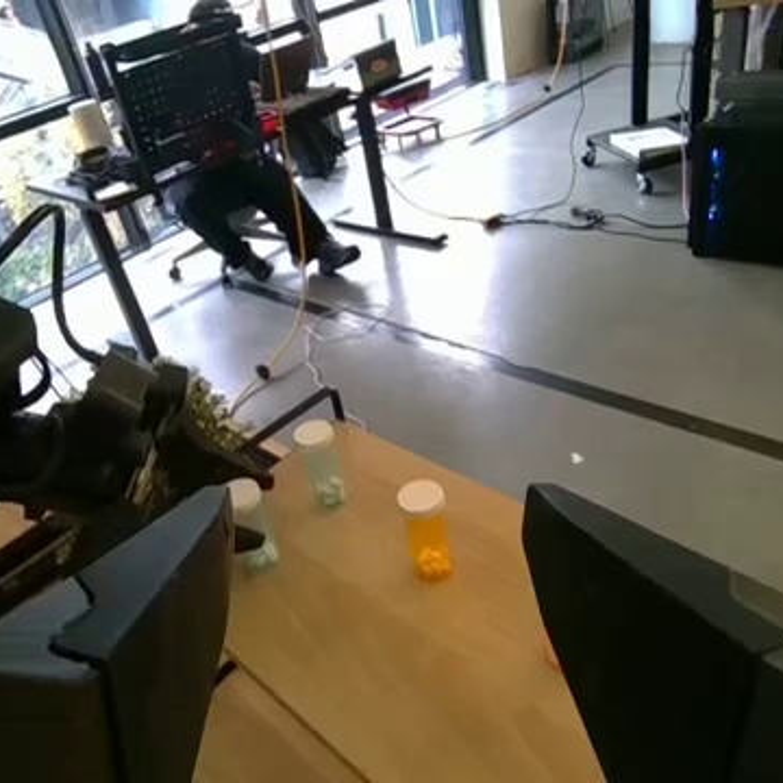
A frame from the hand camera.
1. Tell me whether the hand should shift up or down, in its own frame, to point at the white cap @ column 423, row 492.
Shift down.
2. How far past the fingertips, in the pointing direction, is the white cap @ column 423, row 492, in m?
0.262 metres in the pointing direction.
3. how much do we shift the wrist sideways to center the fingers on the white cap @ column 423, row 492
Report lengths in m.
0.046 metres right, roughly.
